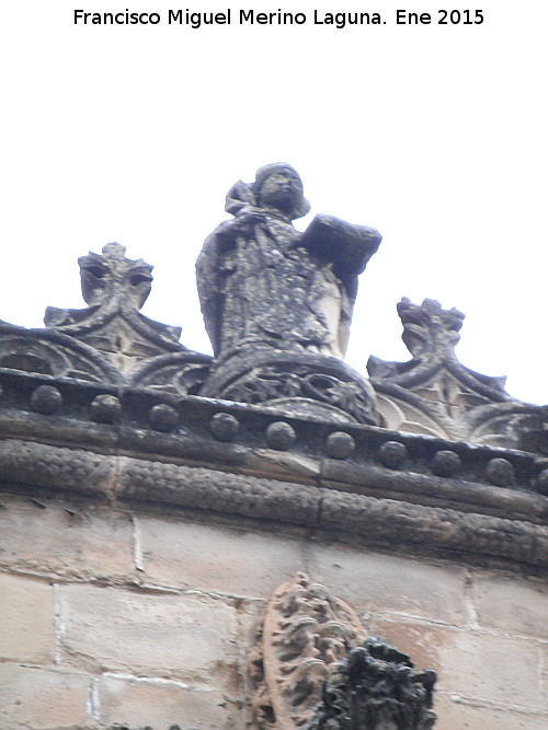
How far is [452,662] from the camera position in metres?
11.7

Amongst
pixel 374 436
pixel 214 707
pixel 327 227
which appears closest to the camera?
pixel 214 707

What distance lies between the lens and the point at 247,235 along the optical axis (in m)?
15.7

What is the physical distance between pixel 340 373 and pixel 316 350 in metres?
0.57

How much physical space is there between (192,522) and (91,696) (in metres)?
1.64

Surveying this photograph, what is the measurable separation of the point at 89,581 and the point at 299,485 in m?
1.23

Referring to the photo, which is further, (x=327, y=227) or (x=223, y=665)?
(x=327, y=227)

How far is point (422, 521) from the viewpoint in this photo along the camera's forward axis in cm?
1248

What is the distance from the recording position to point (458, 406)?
1462 centimetres

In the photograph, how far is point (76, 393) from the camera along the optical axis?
41.4 ft

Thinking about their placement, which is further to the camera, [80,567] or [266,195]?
[266,195]

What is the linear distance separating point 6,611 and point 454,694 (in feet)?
4.35

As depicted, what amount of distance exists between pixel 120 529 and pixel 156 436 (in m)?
0.56

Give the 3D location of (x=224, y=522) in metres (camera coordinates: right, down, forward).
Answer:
(-0.15, 0.49, 12.30)

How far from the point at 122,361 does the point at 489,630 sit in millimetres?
2554

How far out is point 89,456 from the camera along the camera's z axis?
12.3 meters

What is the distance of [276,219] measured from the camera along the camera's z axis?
52.6ft

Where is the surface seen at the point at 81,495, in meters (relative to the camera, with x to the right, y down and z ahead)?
(-0.59, 0.40, 12.15)

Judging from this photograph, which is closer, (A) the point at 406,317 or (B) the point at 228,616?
(B) the point at 228,616

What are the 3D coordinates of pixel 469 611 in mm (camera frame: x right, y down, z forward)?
(595, 750, 12102)

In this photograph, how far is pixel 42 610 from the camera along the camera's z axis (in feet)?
36.7

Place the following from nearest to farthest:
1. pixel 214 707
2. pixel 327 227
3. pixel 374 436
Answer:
pixel 214 707, pixel 374 436, pixel 327 227

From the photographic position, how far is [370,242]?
15414 mm
